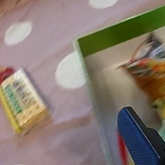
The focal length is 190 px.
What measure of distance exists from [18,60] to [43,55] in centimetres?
5.4

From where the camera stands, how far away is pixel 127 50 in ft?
0.868

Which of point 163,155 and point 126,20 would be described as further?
point 126,20

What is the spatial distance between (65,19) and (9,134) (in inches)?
10.15

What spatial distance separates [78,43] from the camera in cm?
23.8

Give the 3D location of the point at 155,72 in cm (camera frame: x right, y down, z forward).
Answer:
(8.0, -0.9, 20.0)

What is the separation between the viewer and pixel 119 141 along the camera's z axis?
214mm

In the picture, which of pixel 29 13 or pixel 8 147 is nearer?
pixel 8 147

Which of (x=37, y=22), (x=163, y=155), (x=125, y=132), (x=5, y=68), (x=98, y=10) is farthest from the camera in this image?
(x=37, y=22)

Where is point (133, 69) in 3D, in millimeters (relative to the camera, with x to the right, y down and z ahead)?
(56, -12, 204)

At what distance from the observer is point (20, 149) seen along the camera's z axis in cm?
24.4

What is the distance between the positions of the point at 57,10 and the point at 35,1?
0.104 m

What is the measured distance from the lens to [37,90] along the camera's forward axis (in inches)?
11.74

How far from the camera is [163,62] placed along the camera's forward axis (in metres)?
0.196

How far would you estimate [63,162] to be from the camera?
220 millimetres

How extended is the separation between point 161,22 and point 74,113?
0.569 ft

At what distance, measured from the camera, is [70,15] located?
1.294 ft
